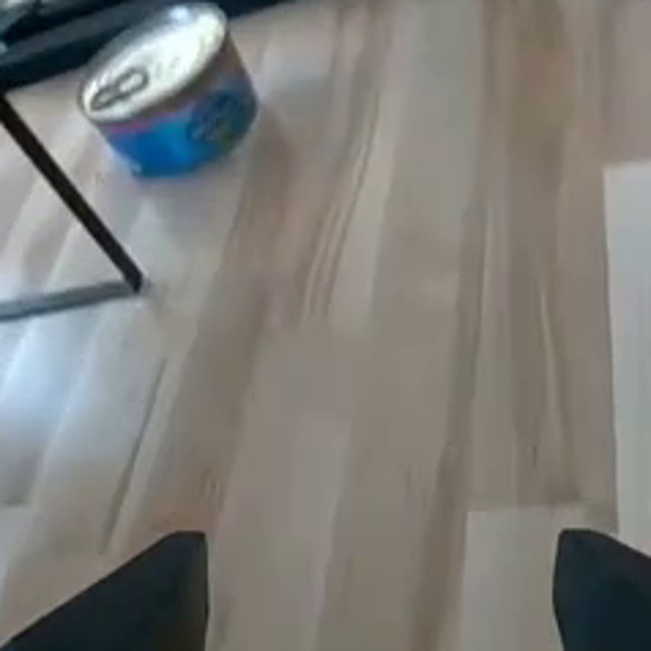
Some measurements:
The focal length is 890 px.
> Give me the depth of the blue-labelled tin at column 170, row 102. Round it.
42 centimetres
> With the gripper opened to 9.7 centimetres, will the blue-labelled tin at column 170, row 102 fit between the fingers? (yes/no)
Yes
